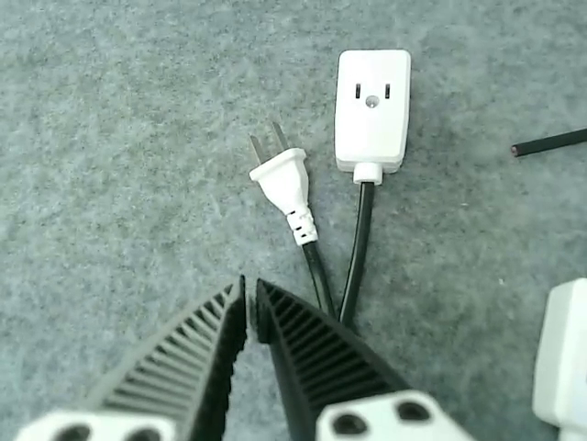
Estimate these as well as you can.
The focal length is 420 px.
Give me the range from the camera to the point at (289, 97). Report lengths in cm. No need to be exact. 19 cm
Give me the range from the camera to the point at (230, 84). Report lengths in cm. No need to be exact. 19 cm
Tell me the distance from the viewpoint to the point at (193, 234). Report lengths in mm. 170 mm
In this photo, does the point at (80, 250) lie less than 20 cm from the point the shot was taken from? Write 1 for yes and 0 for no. 1
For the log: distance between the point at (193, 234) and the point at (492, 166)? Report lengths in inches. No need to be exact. 5 in
